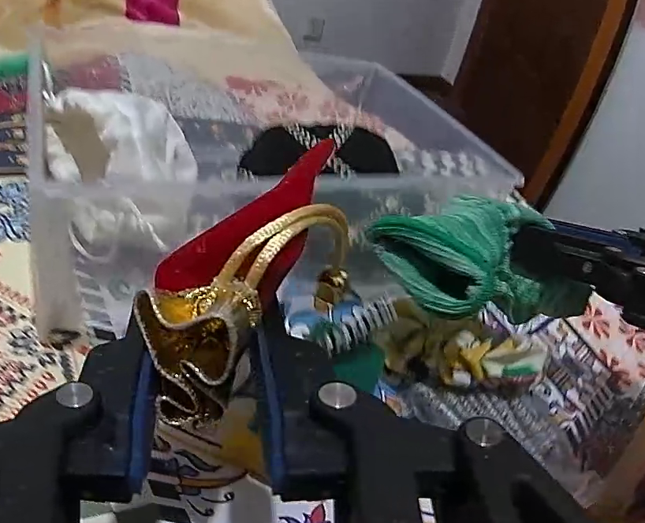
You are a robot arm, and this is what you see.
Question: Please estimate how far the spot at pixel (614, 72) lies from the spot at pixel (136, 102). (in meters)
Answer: Straight line: 1.332 meters.

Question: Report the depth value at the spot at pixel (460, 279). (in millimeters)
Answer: It's 185 millimeters away.

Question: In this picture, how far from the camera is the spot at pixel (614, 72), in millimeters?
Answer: About 1094 millimeters.

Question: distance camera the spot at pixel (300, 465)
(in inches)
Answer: About 2.8 inches from the camera.

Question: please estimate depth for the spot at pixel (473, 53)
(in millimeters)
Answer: That's 2145 millimeters.

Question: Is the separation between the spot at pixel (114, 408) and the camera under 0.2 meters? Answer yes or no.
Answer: yes

